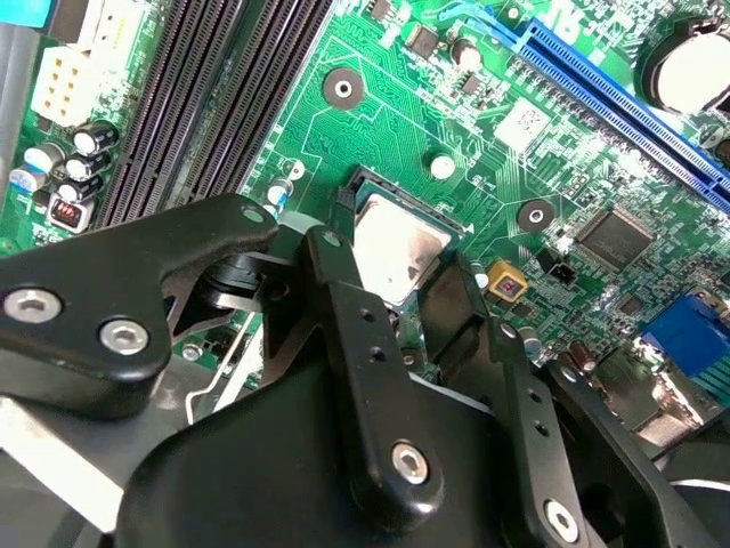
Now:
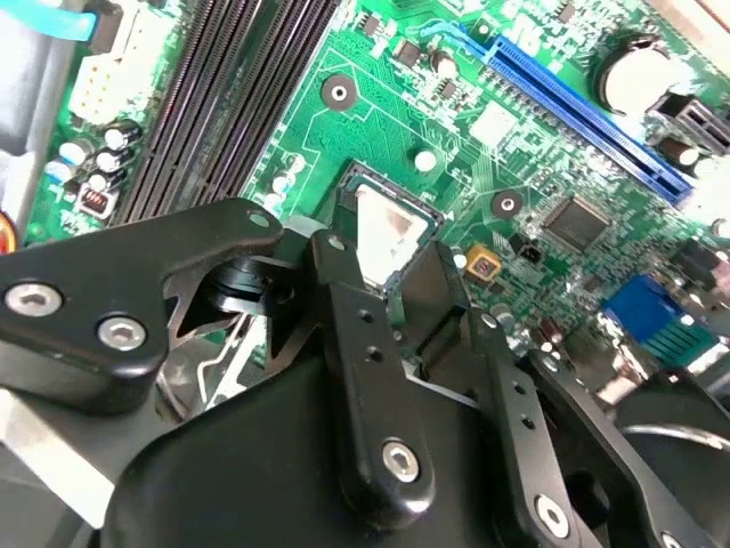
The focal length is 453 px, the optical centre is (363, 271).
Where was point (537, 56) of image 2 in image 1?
[576, 44]
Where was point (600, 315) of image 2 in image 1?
[638, 340]
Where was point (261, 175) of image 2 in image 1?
[255, 183]
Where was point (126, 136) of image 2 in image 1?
[97, 140]
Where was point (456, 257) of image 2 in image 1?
[477, 275]
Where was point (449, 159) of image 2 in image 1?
[470, 164]
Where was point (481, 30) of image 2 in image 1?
[511, 14]
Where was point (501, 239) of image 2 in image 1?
[528, 254]
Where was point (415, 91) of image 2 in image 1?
[432, 87]
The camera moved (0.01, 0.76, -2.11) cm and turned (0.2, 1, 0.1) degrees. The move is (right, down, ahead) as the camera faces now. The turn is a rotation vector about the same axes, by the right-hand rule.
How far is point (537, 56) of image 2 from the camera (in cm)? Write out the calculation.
Same point in image 1: (576, 44)
Lens distortion: small
Without the rotation = (576, 44) rotated by (-0.2, -1, -0.1) degrees = (566, 47)
Shift in x = 566 − 537 = 29 px
Pixels from centre = 566 − 363 = 203 px
Depth = (focal length × move right − pixels from centre × move ahead) / shift = (453 × 0.01 − 203 × (-2.11)) / 29 = (4.53 − (-428.33)) / 29 = 432.86 / 29 = 14.9 cm
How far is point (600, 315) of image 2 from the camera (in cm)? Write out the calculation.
Same point in image 1: (638, 340)
Lens distortion: small
Without the rotation = (638, 340) rotated by (-0.2, -1, -0.1) degrees = (628, 340)
Shift in x = 628 − 600 = 28 px
Pixels from centre = 628 − 363 = 265 px
Depth = (focal length × move right − pixels from centre × move ahead) / shift = (453 × 0.01 − 265 × (-2.11)) / 28 = (4.53 − (-559.15)) / 28 = 563.68 / 28 = 20.1 cm
